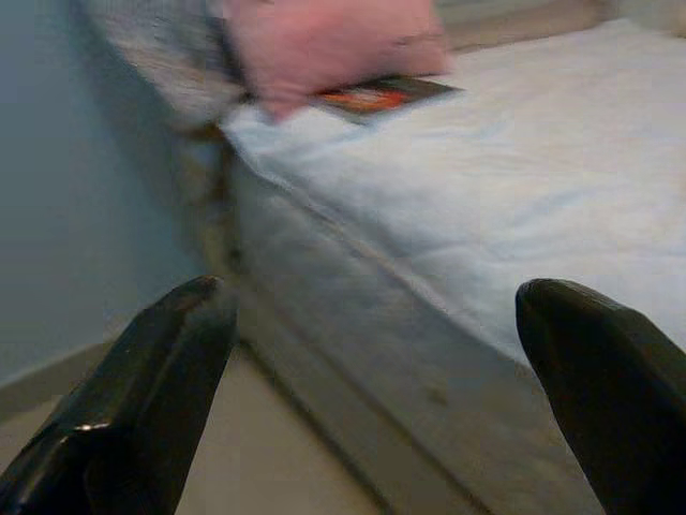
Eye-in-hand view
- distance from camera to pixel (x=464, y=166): 19in
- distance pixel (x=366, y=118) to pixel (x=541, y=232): 13in
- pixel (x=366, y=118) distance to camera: 24in
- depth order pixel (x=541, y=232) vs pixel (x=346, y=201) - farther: Pixel (x=346, y=201)
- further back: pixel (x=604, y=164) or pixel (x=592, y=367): Pixel (x=604, y=164)
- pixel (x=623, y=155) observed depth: 19in
